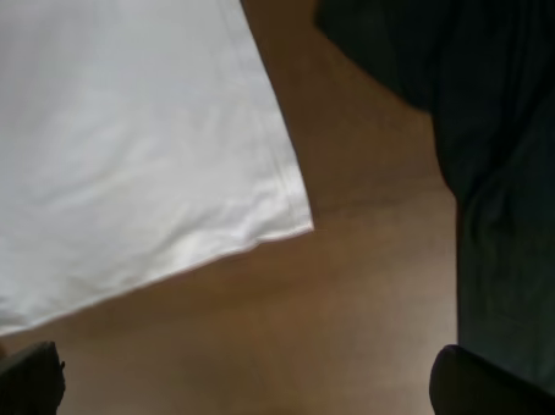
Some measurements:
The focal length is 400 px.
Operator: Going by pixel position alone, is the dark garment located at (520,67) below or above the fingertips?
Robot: Above.
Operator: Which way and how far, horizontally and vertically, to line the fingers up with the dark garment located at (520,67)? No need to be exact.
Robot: Right by 25cm and up by 5cm.
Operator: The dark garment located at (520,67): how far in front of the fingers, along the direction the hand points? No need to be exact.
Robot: 31cm.
